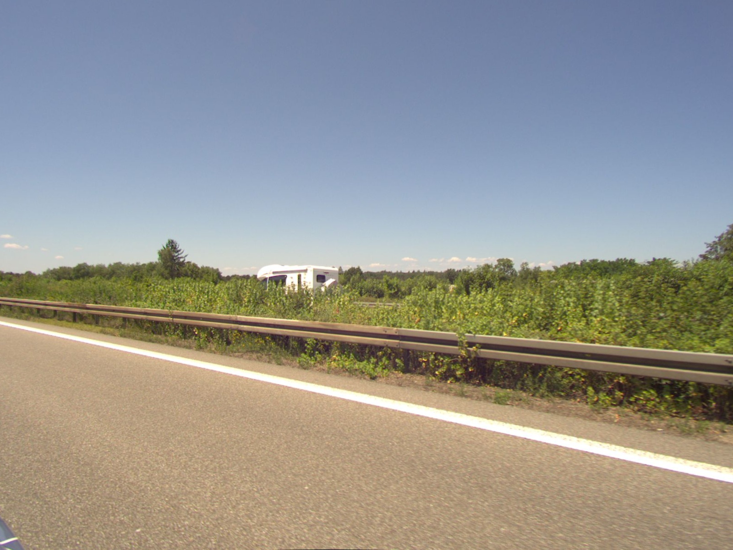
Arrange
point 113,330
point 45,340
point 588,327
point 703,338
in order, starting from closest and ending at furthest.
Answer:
point 703,338
point 588,327
point 45,340
point 113,330

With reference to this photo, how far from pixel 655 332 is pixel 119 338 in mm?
11456

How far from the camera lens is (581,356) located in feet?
18.1

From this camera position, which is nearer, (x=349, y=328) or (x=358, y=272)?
(x=349, y=328)

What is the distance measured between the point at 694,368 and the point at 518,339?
1708mm

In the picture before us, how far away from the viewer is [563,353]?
560 cm

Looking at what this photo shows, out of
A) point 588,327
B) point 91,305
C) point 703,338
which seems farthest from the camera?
point 91,305

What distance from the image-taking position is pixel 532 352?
578cm

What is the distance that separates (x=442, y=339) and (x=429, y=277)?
33.1 metres

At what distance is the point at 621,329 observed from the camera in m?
6.37

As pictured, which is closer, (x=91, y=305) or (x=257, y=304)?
(x=257, y=304)

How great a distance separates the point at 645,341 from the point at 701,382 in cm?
60

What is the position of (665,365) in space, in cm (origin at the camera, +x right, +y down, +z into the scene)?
(309, 92, 499)

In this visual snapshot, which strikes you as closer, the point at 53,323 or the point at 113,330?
the point at 113,330

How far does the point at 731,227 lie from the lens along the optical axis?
221ft

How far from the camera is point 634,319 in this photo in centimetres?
584

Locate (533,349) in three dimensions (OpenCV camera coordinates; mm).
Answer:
(2053, 892, 5812)

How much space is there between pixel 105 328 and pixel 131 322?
86 centimetres

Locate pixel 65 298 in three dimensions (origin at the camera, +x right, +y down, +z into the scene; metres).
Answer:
(-12.55, 0.96, 18.22)

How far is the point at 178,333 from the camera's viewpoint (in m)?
11.3

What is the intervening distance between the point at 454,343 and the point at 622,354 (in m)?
1.97

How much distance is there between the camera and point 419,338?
6749 mm

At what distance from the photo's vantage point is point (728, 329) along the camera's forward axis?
218 inches
